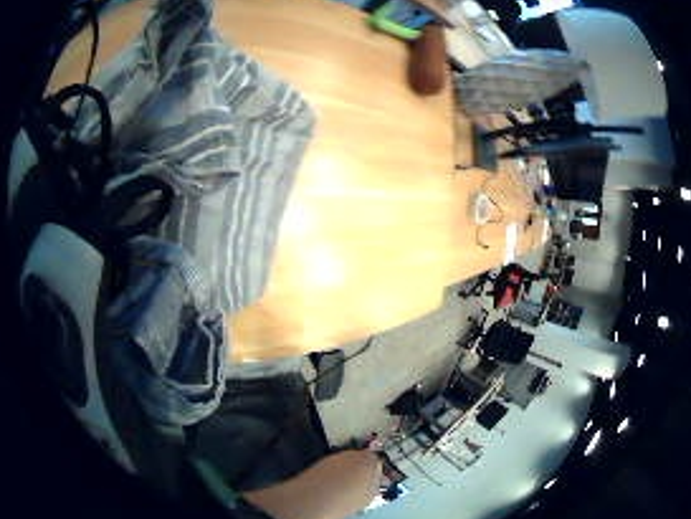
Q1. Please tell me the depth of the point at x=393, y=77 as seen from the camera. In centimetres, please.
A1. 29.8cm

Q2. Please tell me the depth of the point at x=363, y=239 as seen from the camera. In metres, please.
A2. 0.370m

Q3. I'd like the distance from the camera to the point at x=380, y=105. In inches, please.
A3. 12.1in

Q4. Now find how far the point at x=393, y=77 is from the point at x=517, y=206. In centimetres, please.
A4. 94.9cm

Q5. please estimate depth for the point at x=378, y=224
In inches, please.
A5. 14.8in

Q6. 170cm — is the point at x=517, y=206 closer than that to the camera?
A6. Yes

